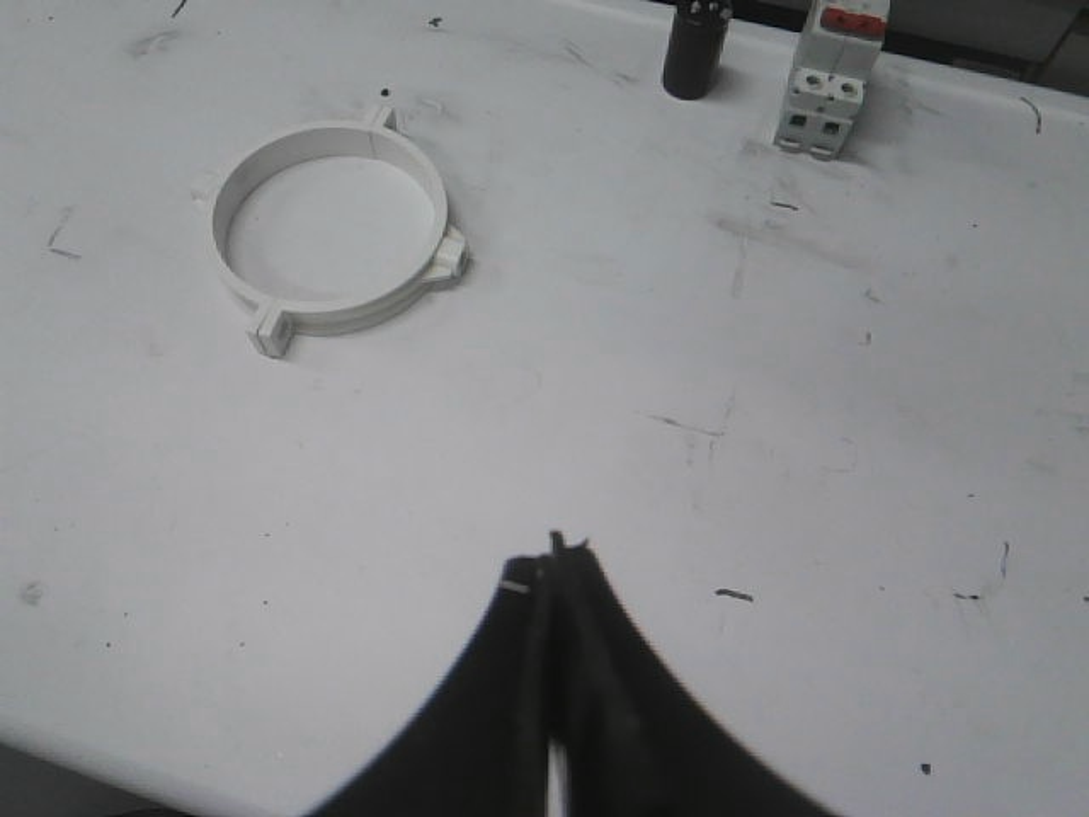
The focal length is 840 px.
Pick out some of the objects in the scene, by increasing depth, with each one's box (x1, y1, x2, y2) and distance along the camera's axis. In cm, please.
1. white plastic ring: [211, 107, 468, 357]; 41.5 cm
2. white circuit breaker: [774, 0, 890, 160]; 42.1 cm
3. black cylinder: [662, 0, 732, 100]; 44.4 cm

